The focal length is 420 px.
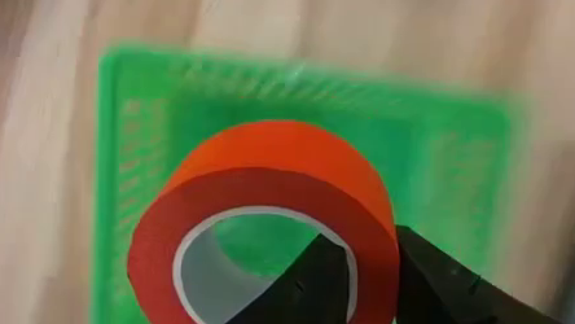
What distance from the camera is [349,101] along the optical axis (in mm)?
238

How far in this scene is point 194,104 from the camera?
21.8cm

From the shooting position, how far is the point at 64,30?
210mm

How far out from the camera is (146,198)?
8.47 inches

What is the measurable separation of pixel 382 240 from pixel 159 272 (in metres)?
0.049

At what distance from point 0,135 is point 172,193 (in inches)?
6.58

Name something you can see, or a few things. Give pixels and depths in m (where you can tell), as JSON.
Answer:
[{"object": "green bin", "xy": [456, 154], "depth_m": 0.264}, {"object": "red tape roll", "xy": [257, 213]}]

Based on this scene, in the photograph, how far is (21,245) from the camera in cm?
21.9

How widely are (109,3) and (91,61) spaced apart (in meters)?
0.029

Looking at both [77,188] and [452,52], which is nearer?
[77,188]

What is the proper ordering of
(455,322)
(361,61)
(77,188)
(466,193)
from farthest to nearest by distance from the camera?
(466,193) > (361,61) > (77,188) > (455,322)

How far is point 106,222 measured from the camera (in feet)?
0.583

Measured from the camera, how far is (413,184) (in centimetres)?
26.0

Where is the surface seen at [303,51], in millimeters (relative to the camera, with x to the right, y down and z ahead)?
(10, -62, 236)

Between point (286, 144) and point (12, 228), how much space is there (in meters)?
0.185

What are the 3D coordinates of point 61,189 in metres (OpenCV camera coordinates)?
(-0.112, 0.014, 0.219)

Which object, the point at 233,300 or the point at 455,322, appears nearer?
the point at 455,322

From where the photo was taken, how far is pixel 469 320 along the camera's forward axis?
57mm
